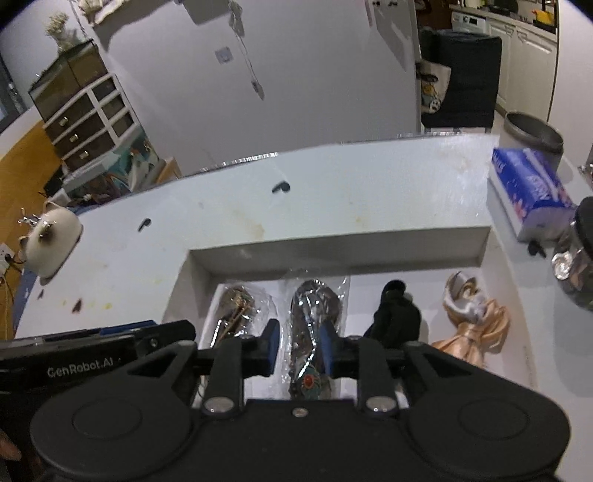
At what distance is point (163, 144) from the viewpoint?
41.96 inches

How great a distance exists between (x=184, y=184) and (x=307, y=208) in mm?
270

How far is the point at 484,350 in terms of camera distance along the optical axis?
0.642 ft

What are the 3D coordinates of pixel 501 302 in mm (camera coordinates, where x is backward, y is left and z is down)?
(-200, -181, 40)

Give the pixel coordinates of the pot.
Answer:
(534,135)

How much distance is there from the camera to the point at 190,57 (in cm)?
75.6

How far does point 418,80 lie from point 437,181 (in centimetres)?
81.4

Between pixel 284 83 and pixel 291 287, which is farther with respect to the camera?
pixel 284 83

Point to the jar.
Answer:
(576, 256)

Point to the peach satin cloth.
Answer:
(473, 319)

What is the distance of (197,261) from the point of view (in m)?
0.297

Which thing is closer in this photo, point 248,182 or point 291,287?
point 291,287

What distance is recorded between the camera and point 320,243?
0.859 ft

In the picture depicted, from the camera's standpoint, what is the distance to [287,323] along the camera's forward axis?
10.36 inches

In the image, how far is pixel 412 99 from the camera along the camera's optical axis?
2.894ft

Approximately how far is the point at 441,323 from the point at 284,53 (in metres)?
0.965

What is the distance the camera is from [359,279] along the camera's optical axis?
27.3 cm

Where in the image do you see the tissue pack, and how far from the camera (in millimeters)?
(530, 189), 220 millimeters

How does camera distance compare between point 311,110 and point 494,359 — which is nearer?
point 494,359

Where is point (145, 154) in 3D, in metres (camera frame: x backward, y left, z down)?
(-1.017, 0.697, -0.459)

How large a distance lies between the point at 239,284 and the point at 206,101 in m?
0.944
